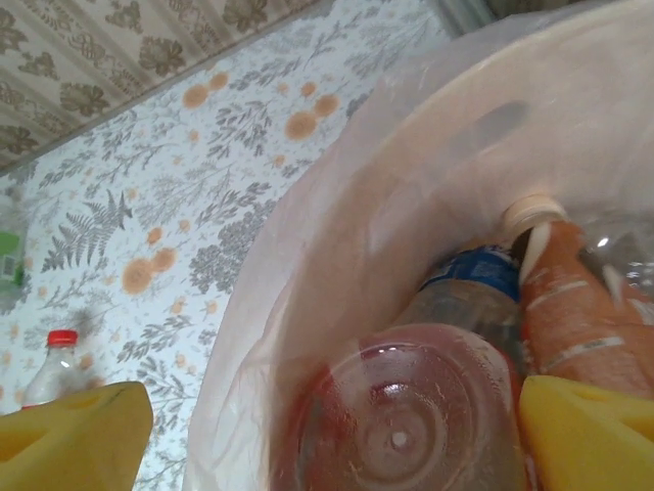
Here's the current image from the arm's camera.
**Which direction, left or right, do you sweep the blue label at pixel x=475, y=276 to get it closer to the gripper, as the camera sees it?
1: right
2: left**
2

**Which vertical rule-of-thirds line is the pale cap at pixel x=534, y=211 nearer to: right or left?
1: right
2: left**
1

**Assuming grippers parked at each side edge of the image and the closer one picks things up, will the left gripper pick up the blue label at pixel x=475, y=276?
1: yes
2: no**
2

